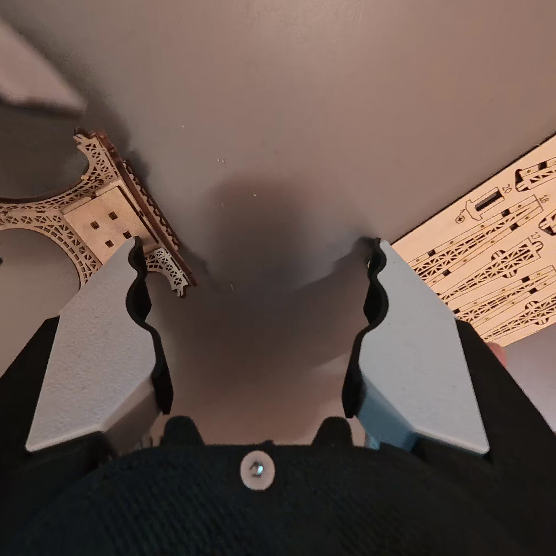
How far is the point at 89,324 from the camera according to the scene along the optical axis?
79 mm

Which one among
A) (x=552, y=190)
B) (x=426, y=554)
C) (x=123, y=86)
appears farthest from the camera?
(x=552, y=190)

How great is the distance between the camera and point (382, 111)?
0.124 m

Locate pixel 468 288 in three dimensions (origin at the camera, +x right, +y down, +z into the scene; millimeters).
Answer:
(97, 4, 164)

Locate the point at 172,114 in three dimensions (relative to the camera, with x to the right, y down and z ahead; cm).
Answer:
(-4.7, -7.2, 12.3)

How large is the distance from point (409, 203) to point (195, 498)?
13.9cm

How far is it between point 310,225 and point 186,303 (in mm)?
84

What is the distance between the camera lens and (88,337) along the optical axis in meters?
0.076

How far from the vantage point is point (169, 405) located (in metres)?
0.079

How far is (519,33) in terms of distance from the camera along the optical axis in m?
0.111

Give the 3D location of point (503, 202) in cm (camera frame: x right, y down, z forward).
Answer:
(10.0, -3.5, 14.1)

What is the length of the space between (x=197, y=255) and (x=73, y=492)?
0.120 meters

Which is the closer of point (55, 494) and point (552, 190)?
point (55, 494)

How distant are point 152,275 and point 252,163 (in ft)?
0.273

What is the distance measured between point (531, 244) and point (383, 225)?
0.227 feet

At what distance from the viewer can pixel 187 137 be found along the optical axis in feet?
0.421

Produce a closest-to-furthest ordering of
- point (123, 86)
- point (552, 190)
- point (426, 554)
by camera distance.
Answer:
point (426, 554) → point (123, 86) → point (552, 190)

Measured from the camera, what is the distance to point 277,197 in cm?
14.2

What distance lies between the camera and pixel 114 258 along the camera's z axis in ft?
0.345

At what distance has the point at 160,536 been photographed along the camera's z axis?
4.4 cm

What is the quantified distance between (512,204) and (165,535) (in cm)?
17.0

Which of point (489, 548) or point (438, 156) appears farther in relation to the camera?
point (438, 156)

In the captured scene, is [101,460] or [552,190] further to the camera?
[552,190]
